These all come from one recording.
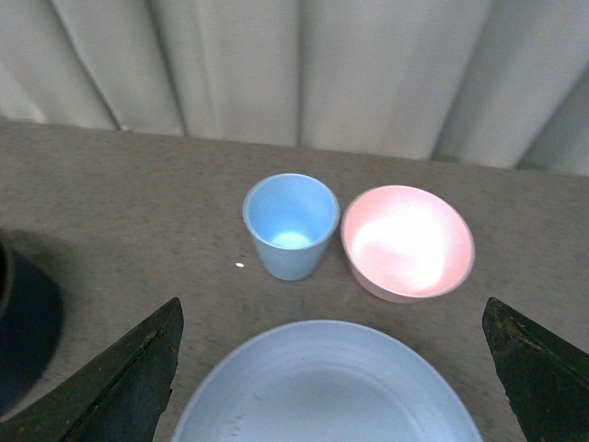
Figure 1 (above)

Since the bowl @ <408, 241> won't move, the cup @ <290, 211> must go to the right in the image to meet it.
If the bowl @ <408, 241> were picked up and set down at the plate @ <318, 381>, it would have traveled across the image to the left.
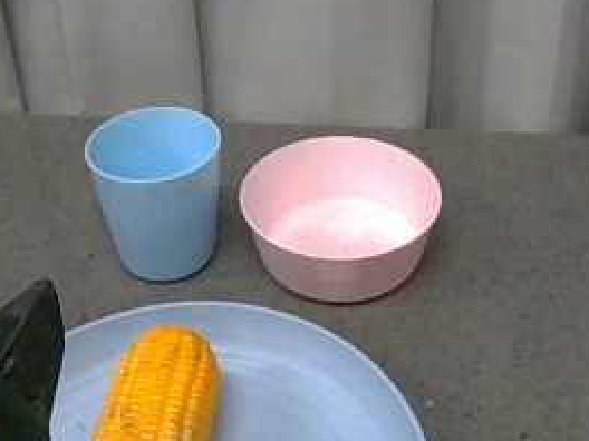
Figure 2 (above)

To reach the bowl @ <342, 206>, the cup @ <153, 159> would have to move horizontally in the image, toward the right.
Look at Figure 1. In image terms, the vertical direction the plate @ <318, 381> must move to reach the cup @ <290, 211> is up.
